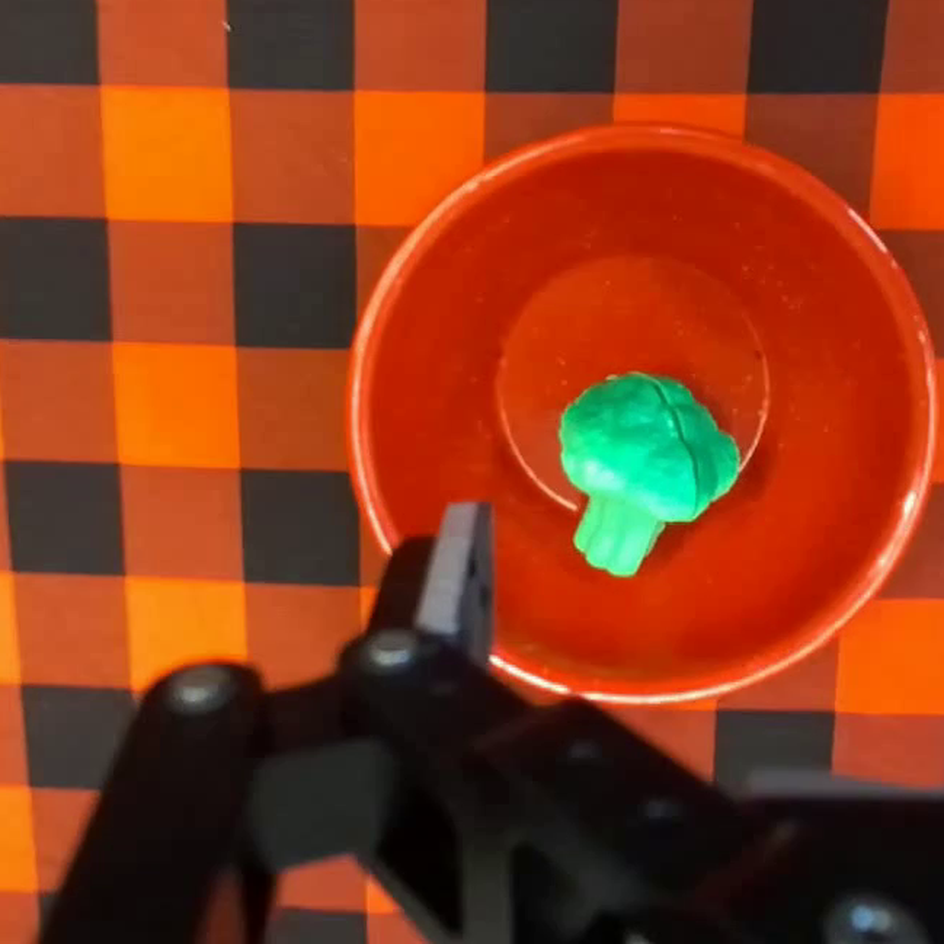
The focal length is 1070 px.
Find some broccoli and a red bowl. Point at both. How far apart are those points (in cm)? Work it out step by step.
Broccoli: pixel (650, 456), depth ≈ 29.8 cm
Red bowl: pixel (652, 208), depth ≈ 31.7 cm
Gap across the image ≈ 7.3 cm
Depth gap = 31.7 − 29.8 = 1.9 cm
Total distance = √(gap across the image² + depth gap²) = √(7.3² + 1.9²) = 7.5 cm
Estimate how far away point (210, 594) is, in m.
0.38
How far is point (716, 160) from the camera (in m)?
0.29
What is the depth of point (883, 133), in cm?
33.4
